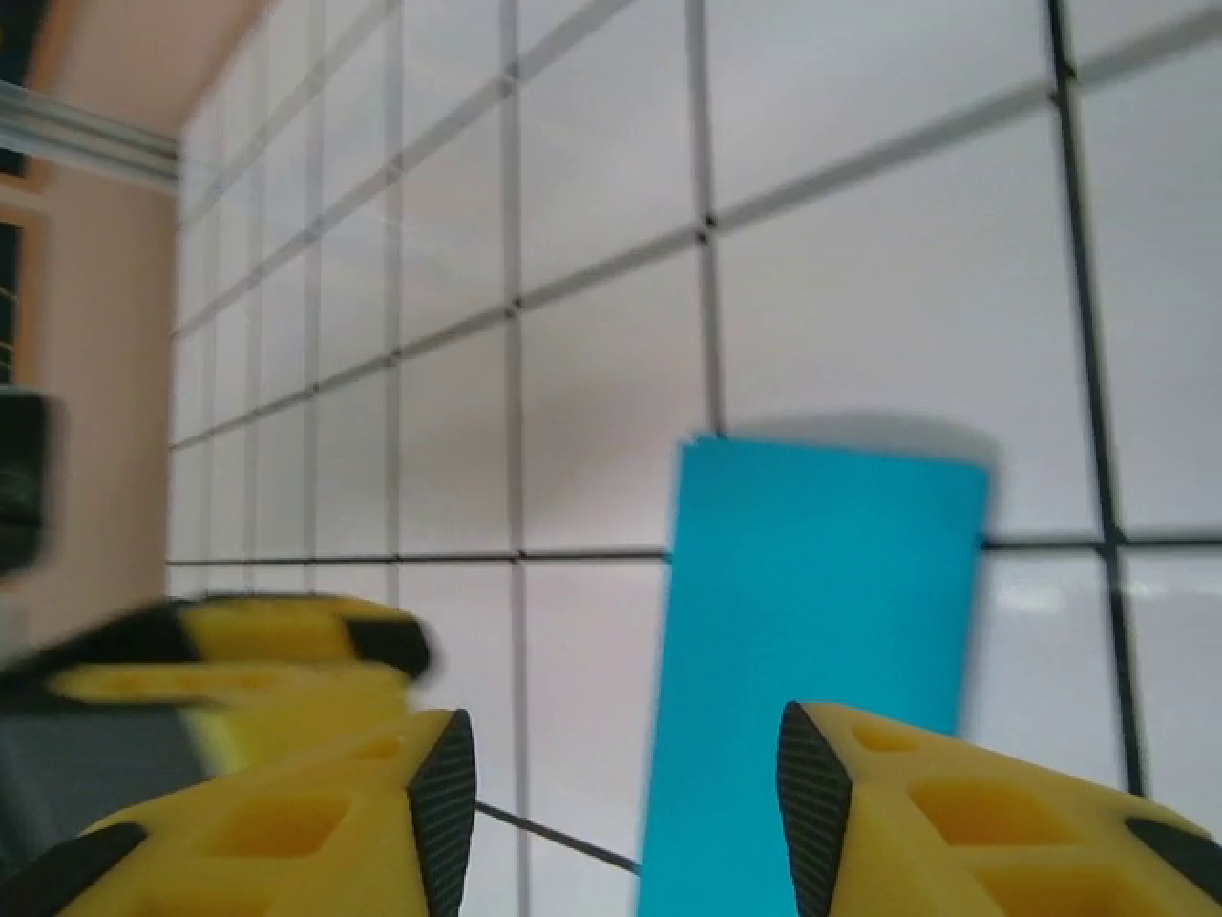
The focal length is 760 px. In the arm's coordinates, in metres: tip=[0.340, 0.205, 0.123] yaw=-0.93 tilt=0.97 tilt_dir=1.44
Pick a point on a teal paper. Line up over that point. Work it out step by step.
Teal paper: at (825, 564)
Going straight down, the gripper lands at: (984, 663)
Offset right in the picture ≈ -0.038 m
Offset up in the picture ≈ 0.024 m
Picture right, in the arm's axes = (cos(yaw), sin(yaw)) = (cos(-0.93), sin(-0.93)) = (0.598, -0.802)
Picture up, in the arm's axes = (-sin(yaw), cos(yaw)) = (0.802, 0.598)
Move = offset right · picture right + offset up · picture up = -0.038 · (0.598, -0.802) + 0.024 · (0.802, 0.598) = (-0.003, 0.045) m
Goal = tip + move = (0.340, 0.205) + (-0.003, 0.045) = (0.337, 0.250) m
Distance to move = √((-0.003)² + 0.045²) = 0.045 m
Lined up already (within 0.02 m)? 0.045 ≥ 0.02, so no
